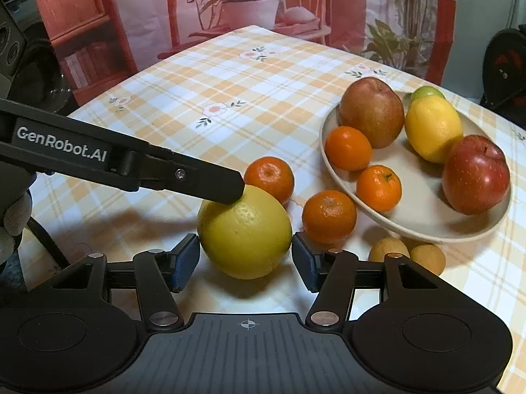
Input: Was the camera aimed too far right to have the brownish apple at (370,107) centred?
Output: no
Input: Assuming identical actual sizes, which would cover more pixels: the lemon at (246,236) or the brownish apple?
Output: the lemon
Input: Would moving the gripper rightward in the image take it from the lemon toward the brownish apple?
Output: yes
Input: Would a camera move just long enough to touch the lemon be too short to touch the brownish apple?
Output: yes
